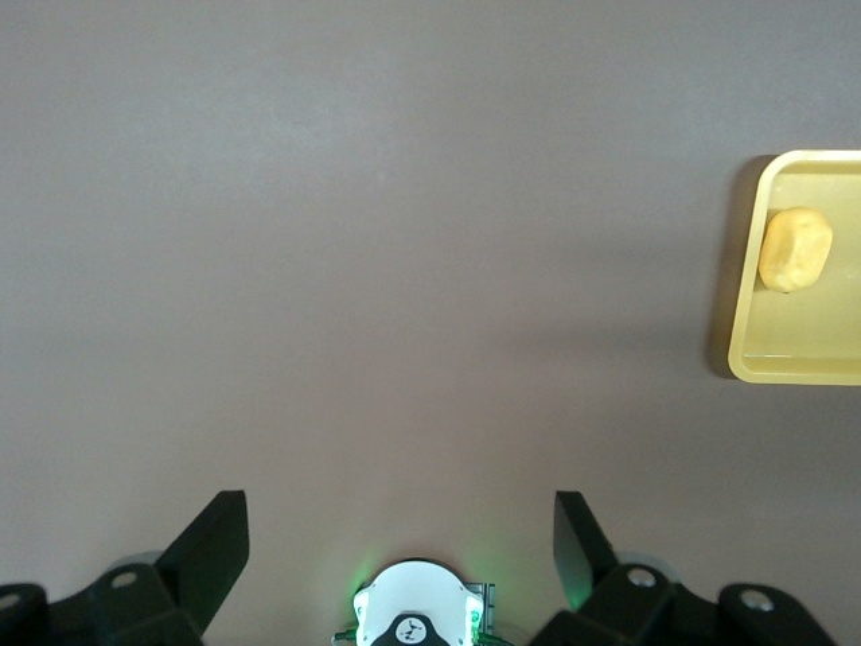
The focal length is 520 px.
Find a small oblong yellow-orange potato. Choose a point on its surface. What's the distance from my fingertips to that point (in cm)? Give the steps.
Where the fingertips would meet: pixel (401, 525), depth ≈ 16.4 cm
Small oblong yellow-orange potato: pixel (797, 245), depth ≈ 55.3 cm
Forward = object depth - fingertip depth = 55.3 - 16.4 = 38.9 cm
Right of the fingertips ≈ 39.8 cm
Down from the fingertips ≈ -15.1 cm
Total distance = √(forward² + right² + down²) = √(38.9² + 39.8² + (-15.1)²) = 57.7 cm
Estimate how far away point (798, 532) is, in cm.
68.2
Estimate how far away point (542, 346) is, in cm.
63.8
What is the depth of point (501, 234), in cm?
60.5
